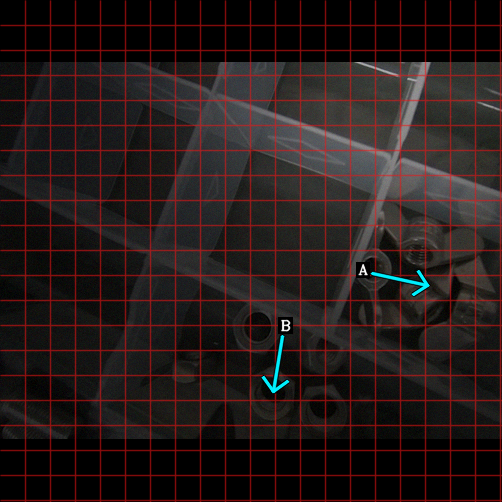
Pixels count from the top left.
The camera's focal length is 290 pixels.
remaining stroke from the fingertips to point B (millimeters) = 48
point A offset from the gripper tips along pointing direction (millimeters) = 57
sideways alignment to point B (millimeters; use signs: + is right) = -9
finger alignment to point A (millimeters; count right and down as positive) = [65, -15]
